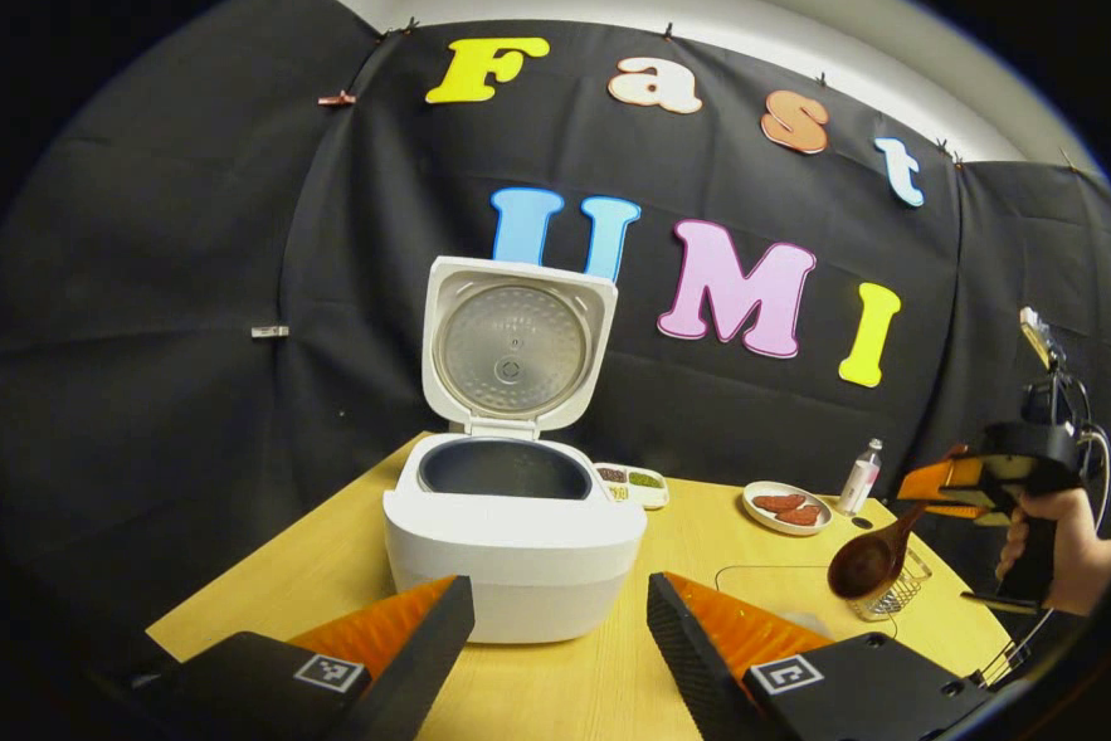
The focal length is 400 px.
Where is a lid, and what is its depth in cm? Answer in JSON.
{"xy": [517, 315], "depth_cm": 49.2}
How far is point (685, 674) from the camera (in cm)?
9.0
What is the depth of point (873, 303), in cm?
73.3
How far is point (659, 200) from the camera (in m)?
0.735
